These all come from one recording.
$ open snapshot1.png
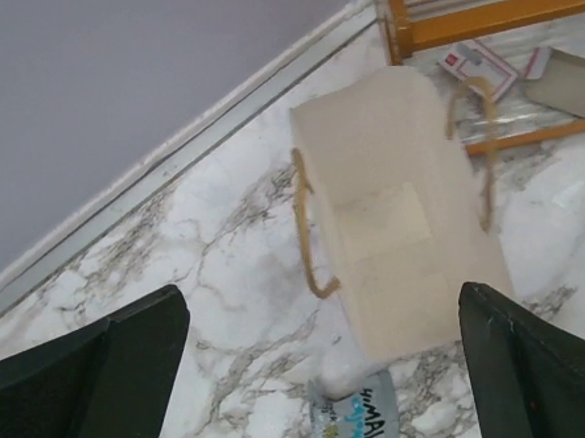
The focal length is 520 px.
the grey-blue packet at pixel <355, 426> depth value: 41.7 centimeters.
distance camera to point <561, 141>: 46.1 centimeters.
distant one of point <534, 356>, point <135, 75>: Point <135, 75>.
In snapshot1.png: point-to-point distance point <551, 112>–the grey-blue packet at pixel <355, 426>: 33.6 centimeters.
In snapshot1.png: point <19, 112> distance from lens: 43.2 centimeters.
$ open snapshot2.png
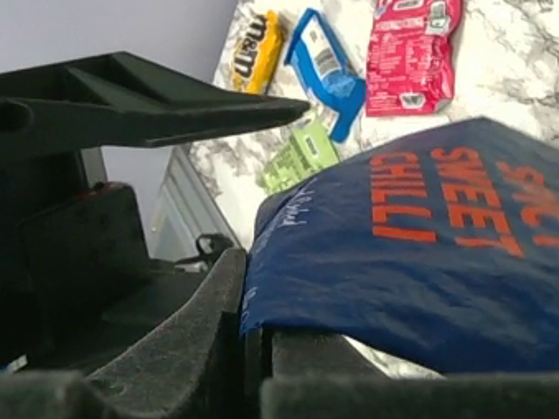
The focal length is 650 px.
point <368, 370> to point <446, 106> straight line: 41.1 centimeters.
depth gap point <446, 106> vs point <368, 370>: 38.5 centimeters.
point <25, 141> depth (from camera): 16.7 centimeters.
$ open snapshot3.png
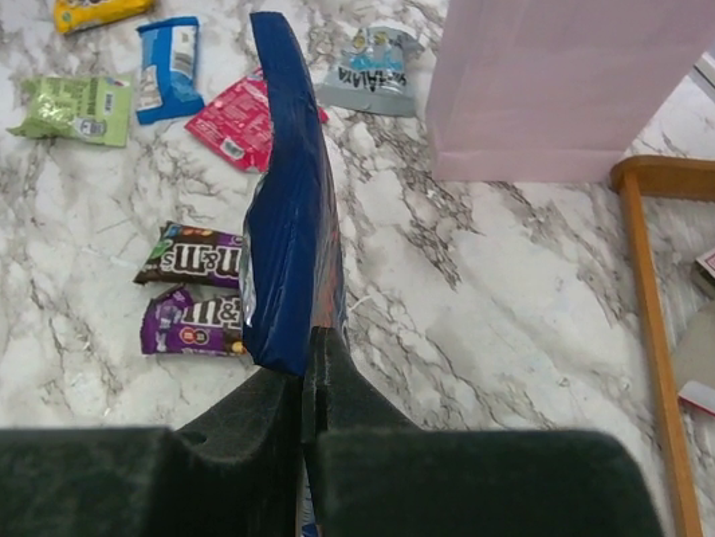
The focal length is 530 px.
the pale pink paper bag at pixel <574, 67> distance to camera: 34.6 centimeters.
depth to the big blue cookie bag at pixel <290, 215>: 12.1 centimeters.
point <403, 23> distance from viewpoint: 56.0 centimeters.
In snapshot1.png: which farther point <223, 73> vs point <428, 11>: Point <223, 73>.
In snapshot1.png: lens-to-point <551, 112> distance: 46.7 centimeters.
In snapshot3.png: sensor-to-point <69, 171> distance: 45.7 centimeters.
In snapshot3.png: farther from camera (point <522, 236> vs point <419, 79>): Point <419, 79>.
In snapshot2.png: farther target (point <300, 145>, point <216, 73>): Point <216, 73>.
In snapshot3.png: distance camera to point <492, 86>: 36.0 centimeters.
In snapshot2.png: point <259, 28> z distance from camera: 66.0 centimeters.
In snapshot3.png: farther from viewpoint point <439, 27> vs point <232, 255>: Point <439, 27>.
